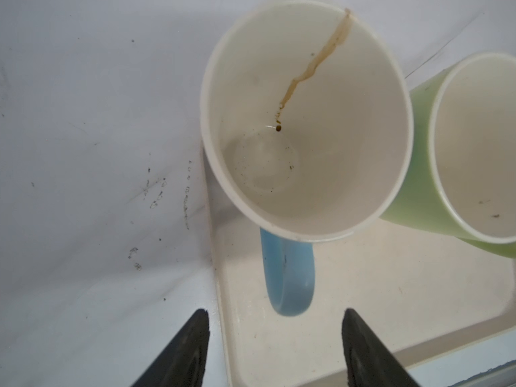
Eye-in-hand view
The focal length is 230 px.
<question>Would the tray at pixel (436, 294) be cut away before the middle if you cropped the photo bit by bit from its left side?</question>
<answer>no</answer>
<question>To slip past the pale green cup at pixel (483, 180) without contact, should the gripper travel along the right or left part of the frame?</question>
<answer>left</answer>
